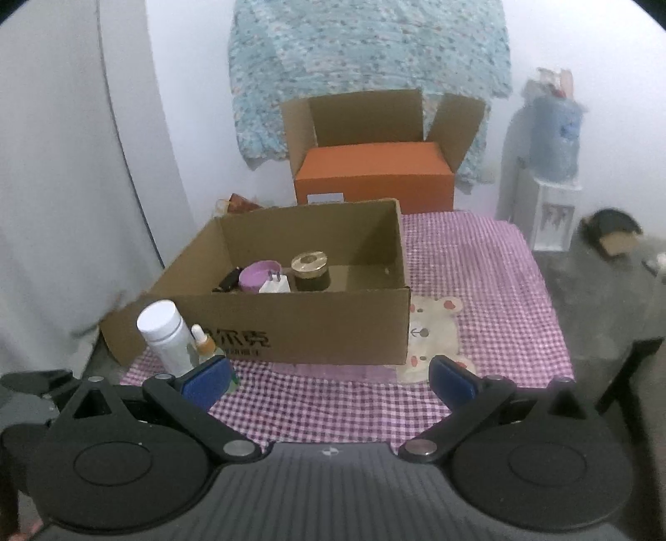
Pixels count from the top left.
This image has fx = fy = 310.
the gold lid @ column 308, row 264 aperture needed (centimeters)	5
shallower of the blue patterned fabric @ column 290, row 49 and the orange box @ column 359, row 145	orange box
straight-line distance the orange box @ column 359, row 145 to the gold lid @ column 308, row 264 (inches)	22
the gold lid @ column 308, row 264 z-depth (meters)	0.44
